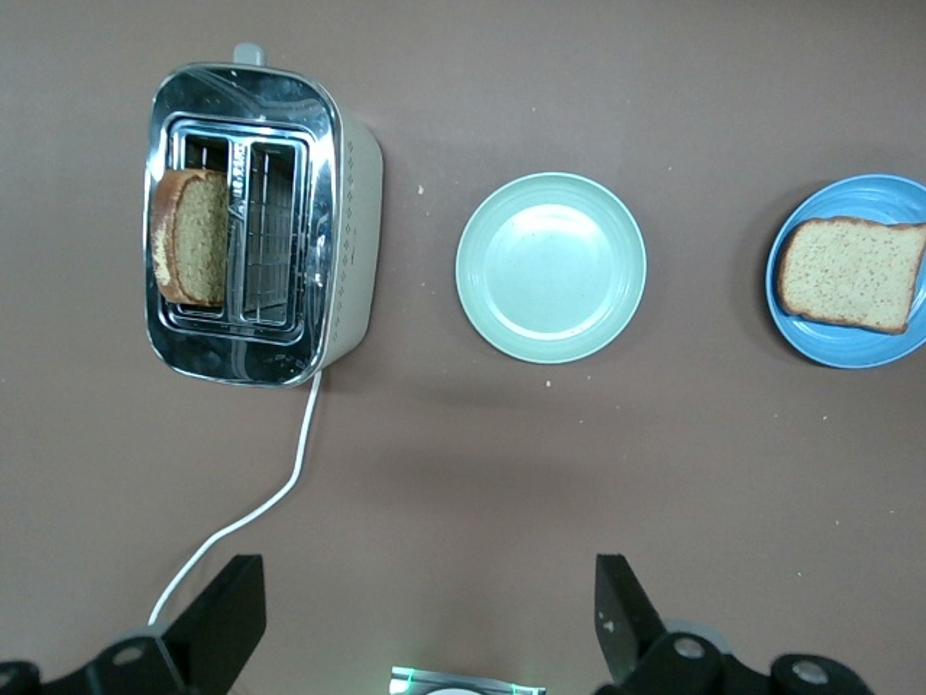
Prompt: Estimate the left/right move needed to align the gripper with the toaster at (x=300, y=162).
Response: 0.118 m to the left

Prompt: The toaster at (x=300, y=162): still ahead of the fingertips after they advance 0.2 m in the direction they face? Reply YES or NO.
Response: YES

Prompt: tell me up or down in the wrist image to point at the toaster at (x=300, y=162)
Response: up

